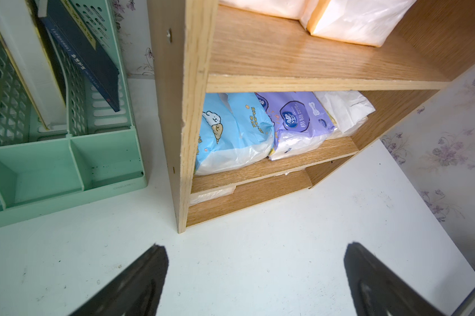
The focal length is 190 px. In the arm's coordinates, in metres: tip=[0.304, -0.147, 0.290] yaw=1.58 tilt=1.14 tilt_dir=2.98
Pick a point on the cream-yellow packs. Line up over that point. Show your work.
Cream-yellow packs: at (355, 15)
Spot straight below the gripper: (199, 282)
Offset right in the image ~ 0.058 m
Offset up in the image ~ 0.151 m
Image right, in the arm's axes = (cos(yaw), sin(yaw)) = (cos(1.58), sin(1.58)) = (-0.009, 1.000)
Image up, in the arm's axes = (-sin(yaw), cos(yaw)) = (-1.000, -0.009)
Move = offset right * image right + offset up * image up = 0.058 * (-0.009, 1.000) + 0.151 * (-1.000, -0.009) = (-0.152, 0.057) m
Target = tip + move = (0.304, -0.147) + (-0.152, 0.057) = (0.152, -0.090) m
Distance to move = sqrt((-0.152)**2 + 0.057**2) = 0.162 m
Lined up already (within 0.02 m)? 0.162 >= 0.02, so no
